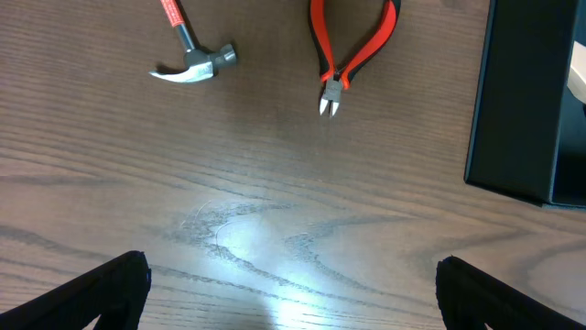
Rotating the image by a full turn, which half holds the small hammer @ (204, 63), left or right?
=> left
If a pointer moved straight across the picture from left to right, would it pass the pliers @ (336, 78) before the small hammer @ (204, 63)?
=> no
